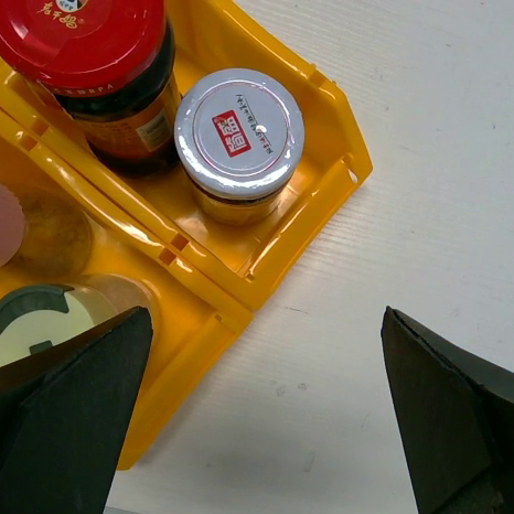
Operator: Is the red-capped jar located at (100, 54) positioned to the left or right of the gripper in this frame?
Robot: The answer is left.
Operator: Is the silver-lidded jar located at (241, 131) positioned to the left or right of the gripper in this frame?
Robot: The answer is left.
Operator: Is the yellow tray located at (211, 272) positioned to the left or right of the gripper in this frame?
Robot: The answer is left.
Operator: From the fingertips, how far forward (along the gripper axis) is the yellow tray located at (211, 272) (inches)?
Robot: Something like 2.3 inches.
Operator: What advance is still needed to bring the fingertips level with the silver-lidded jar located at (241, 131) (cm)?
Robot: 9.6 centimeters in the pointing direction.
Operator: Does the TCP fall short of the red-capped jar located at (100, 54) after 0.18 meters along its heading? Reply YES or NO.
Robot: NO.
